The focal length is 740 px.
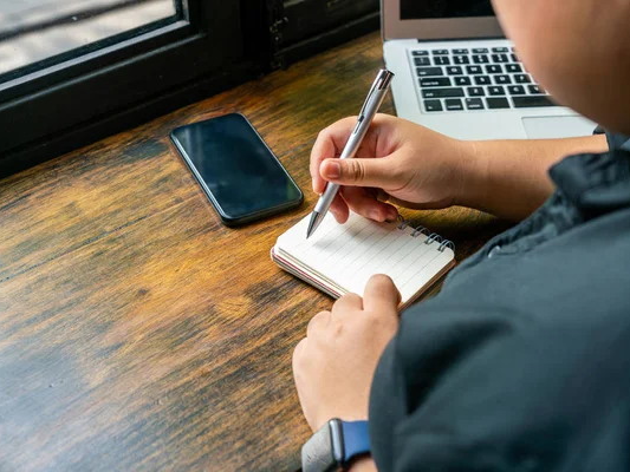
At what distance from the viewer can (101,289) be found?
0.81 meters

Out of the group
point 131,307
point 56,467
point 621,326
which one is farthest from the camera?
point 131,307

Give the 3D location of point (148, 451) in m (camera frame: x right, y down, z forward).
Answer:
(-0.15, 0.19, 0.66)

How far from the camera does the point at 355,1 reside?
1230mm

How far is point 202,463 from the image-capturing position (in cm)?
65

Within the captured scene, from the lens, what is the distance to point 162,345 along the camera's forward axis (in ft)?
2.48

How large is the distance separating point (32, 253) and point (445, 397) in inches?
21.7

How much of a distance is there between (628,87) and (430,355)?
0.21 metres

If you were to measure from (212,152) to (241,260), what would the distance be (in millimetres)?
194

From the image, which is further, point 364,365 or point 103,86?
point 103,86

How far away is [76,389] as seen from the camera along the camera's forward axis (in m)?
0.71

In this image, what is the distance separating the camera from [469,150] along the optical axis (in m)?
0.89

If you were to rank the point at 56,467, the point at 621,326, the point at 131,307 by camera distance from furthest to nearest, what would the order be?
the point at 131,307, the point at 56,467, the point at 621,326

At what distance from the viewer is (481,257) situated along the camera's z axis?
625 mm

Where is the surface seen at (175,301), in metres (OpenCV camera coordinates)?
(-0.15, 0.07, 0.80)

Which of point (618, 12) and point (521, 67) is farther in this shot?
point (521, 67)

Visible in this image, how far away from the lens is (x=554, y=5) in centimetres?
46

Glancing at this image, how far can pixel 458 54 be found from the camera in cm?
113

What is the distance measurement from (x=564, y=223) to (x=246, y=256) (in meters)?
0.41

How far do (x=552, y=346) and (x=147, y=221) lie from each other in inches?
22.8

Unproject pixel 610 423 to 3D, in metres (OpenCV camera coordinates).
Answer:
(0.17, 0.11, 0.42)

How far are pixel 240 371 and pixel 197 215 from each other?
0.81 ft
